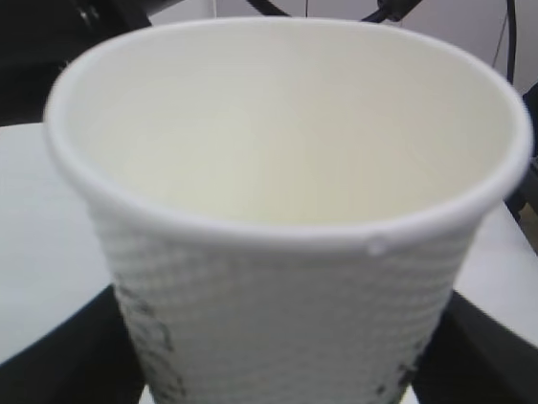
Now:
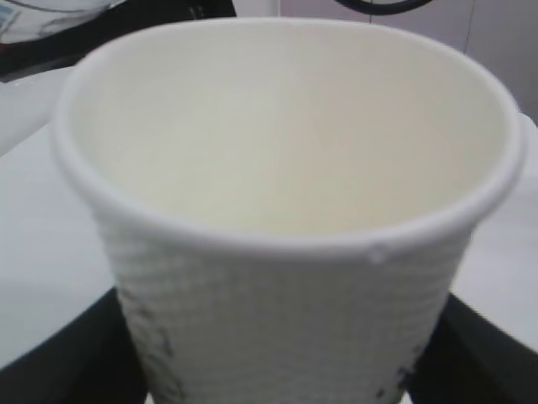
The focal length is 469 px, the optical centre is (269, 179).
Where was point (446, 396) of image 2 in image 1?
on the gripper
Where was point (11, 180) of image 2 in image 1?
out of view
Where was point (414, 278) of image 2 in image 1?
on the gripper
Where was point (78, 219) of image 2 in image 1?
out of view
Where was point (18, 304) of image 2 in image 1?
out of view
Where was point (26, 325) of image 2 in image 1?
out of view
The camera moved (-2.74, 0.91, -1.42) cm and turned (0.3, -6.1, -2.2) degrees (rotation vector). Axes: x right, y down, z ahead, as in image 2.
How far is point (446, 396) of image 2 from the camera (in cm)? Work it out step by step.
In image 1: it moves with the camera, so can't triangulate
Estimated depth ≈ 8.9 cm
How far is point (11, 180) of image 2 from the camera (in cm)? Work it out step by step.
In image 1: out of view, so can't triangulate
Estimated depth ≈ 50.1 cm
